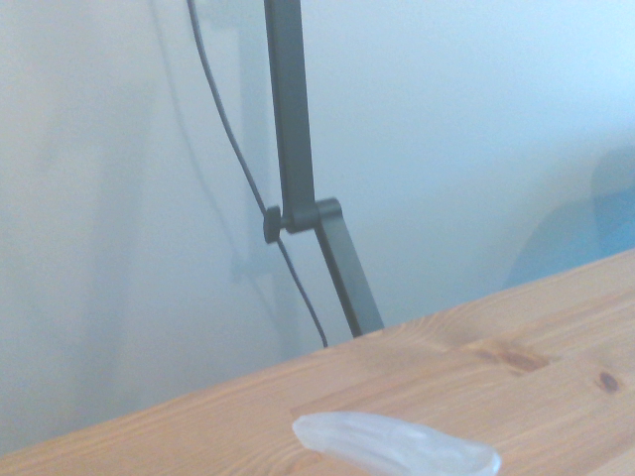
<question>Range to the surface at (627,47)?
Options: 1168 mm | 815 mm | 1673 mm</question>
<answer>815 mm</answer>
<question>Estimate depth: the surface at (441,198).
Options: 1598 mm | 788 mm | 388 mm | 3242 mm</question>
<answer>788 mm</answer>
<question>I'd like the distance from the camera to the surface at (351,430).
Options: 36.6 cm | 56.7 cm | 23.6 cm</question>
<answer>36.6 cm</answer>
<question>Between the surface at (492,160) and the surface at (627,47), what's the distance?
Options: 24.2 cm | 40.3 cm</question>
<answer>24.2 cm</answer>
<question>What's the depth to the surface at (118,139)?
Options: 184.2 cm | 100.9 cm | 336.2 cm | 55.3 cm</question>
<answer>55.3 cm</answer>
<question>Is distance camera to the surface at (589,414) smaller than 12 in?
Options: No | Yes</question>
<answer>No</answer>
